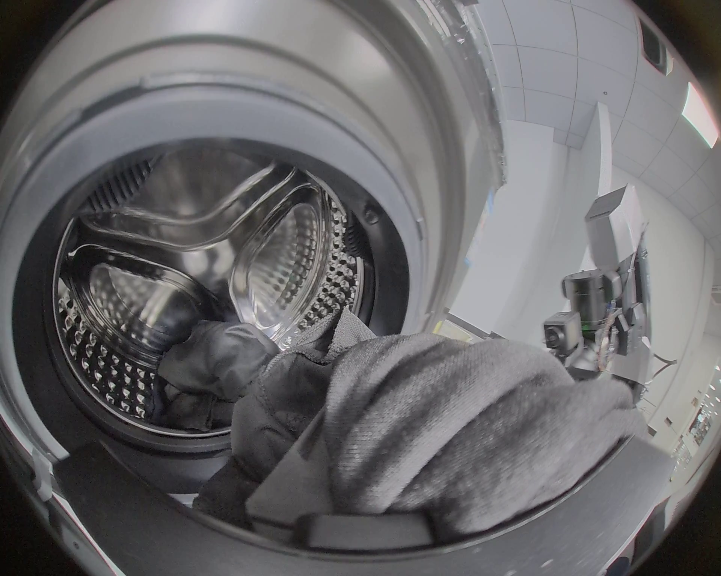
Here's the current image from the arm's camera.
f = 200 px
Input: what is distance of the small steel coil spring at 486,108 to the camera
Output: I can't see the small steel coil spring here.
Input: Give me the range from the camera to pixel 246,240.
Output: 0.298 m.
Input: Find the depth of pixel 474,131.
Output: 0.120 m.
